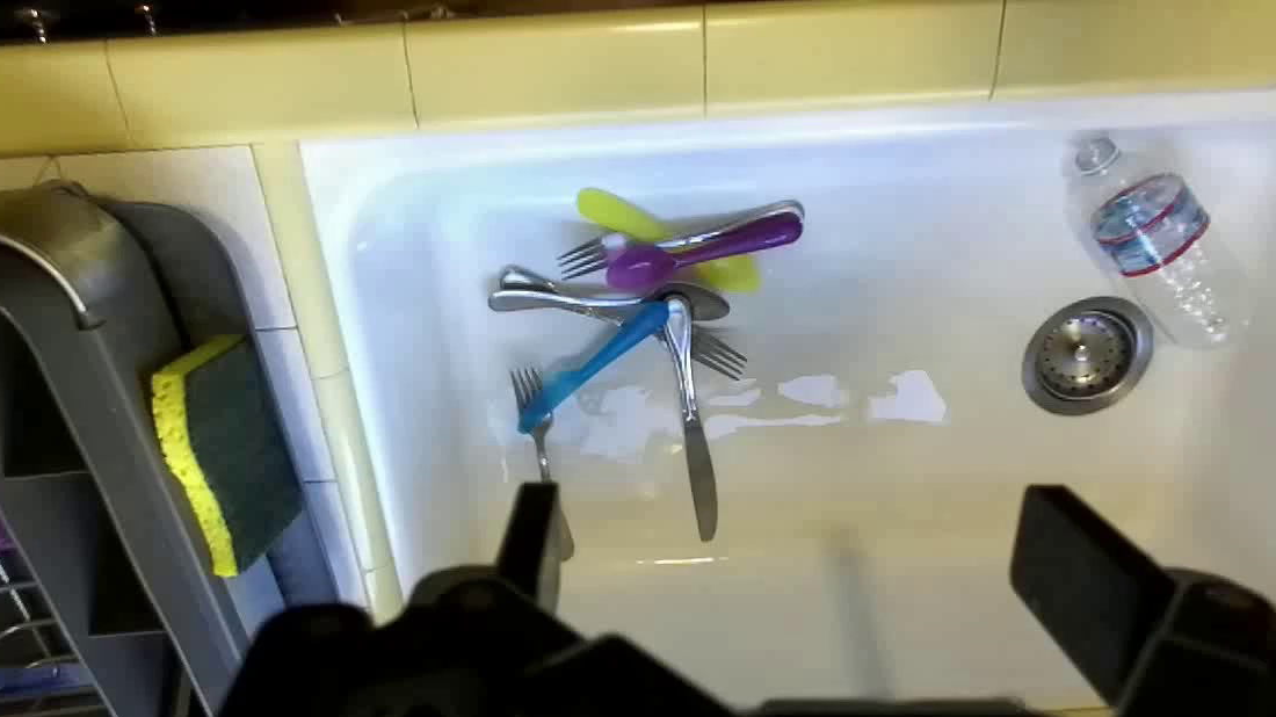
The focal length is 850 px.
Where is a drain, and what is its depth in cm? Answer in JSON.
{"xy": [1085, 353], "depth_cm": 71.9}
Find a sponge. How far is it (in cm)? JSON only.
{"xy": [229, 453], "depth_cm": 47.4}
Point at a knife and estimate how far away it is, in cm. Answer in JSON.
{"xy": [698, 464], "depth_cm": 76.8}
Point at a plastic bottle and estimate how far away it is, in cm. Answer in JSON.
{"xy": [1162, 245], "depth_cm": 64.0}
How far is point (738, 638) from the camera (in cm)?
75.7
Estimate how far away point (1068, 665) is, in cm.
74.4
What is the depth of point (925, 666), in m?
0.736
